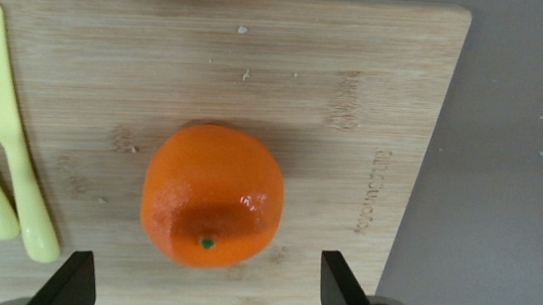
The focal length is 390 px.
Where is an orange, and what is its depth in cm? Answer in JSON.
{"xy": [211, 211], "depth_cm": 17.7}
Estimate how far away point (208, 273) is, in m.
0.276
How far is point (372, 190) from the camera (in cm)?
24.2
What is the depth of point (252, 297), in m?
0.291
